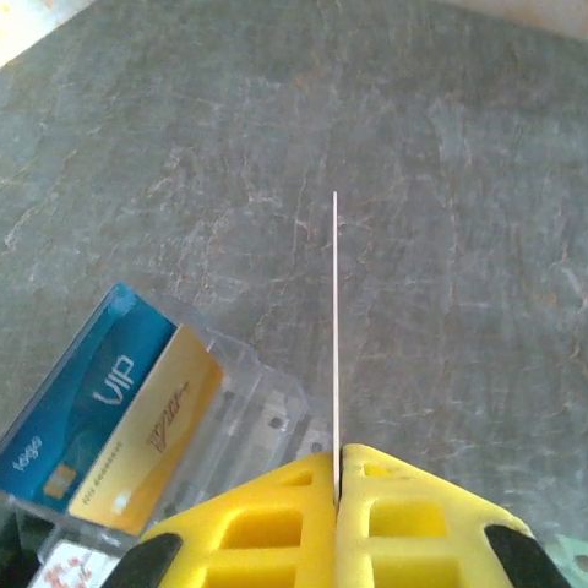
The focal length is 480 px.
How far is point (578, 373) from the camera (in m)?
0.319
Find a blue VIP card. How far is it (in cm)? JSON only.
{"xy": [41, 462], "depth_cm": 18.2}
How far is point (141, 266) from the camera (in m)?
0.349
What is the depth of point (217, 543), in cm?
6.1
